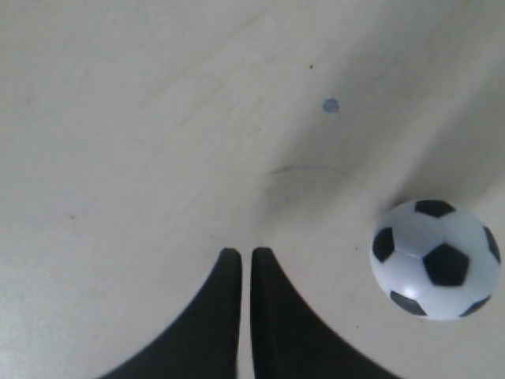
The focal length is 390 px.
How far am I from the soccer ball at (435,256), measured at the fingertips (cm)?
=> 5.3 cm
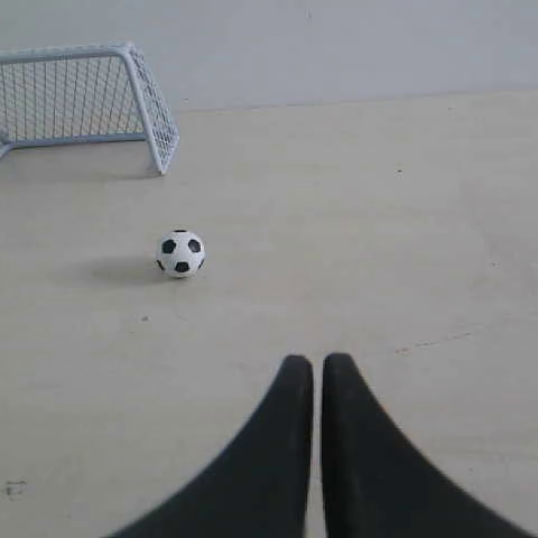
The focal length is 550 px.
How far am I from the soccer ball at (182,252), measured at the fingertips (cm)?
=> 29.8 cm
